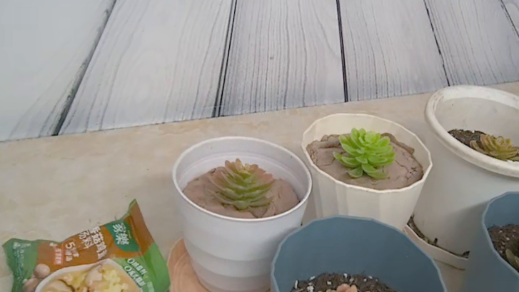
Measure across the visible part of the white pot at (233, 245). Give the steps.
Physical size ≈ 14.6 cm
Opposite edges: (197, 274), (263, 140)
Size in pixels = sqrt((263 - 197)^2 + (274 - 140)^2) = 149 px
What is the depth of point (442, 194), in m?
0.544
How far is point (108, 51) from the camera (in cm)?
64.0
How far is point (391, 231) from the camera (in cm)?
41.3
